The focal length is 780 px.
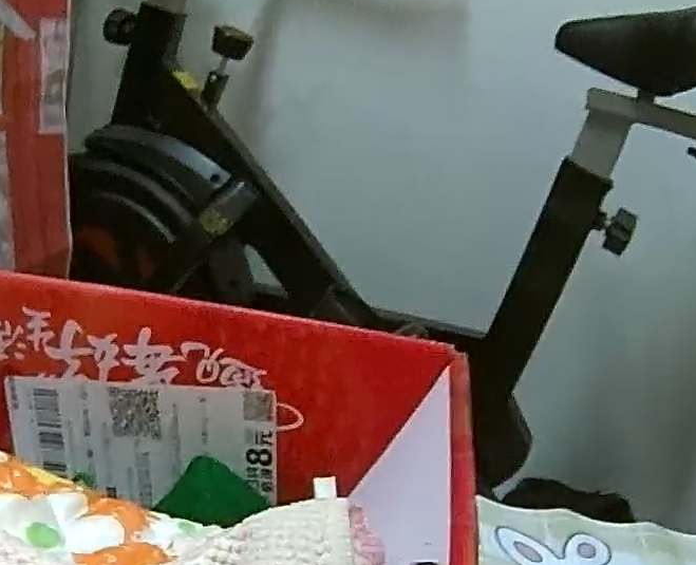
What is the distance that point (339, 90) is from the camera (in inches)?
49.20

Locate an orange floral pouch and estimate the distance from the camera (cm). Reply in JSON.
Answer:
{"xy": [8, 485], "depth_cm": 25.6}

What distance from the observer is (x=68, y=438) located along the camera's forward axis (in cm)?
34.6

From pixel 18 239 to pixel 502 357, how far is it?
24.33 inches

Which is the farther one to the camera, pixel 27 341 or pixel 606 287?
pixel 606 287

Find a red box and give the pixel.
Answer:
(415, 485)

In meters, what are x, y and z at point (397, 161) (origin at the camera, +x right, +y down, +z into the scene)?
(0.082, -0.191, 1.239)

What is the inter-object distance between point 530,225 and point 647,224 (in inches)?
7.20

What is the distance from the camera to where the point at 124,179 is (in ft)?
3.492

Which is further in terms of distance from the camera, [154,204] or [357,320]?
[154,204]

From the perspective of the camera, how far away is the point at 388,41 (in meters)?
1.203

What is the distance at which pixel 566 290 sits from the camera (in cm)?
118.9

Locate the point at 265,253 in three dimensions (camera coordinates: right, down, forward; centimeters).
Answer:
(-10.9, -3.8, 105.0)

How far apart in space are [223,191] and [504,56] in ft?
1.560

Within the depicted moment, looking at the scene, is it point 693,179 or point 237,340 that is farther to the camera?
point 693,179

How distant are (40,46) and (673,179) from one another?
2.902 feet

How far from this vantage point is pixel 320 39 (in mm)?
1243

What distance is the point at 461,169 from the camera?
3.964ft

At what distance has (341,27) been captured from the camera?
1.227 m
